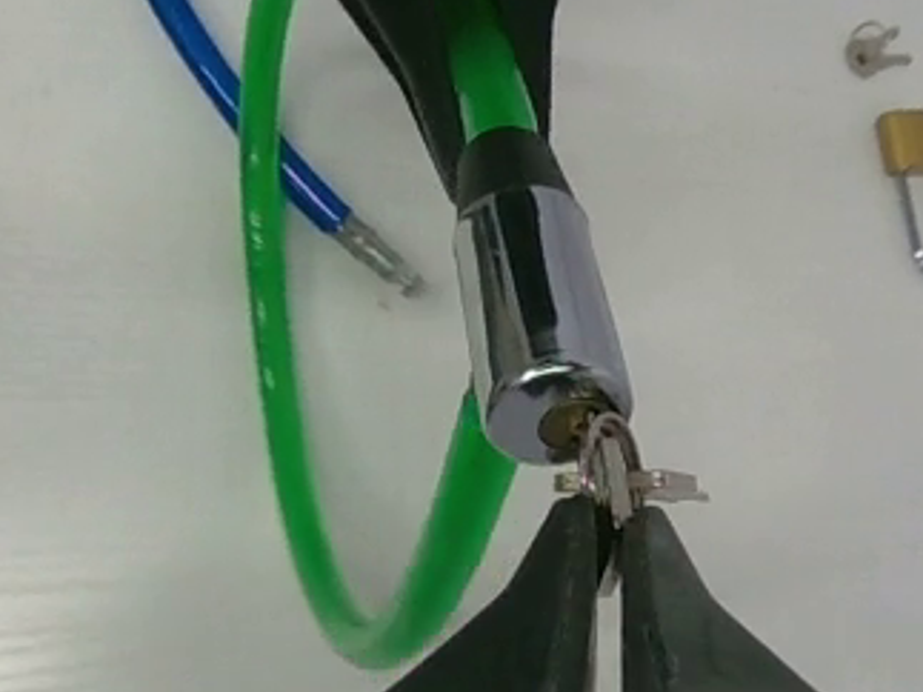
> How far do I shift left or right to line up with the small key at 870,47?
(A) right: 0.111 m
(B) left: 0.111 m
(A)
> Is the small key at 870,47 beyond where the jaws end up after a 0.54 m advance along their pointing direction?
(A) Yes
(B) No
(B)
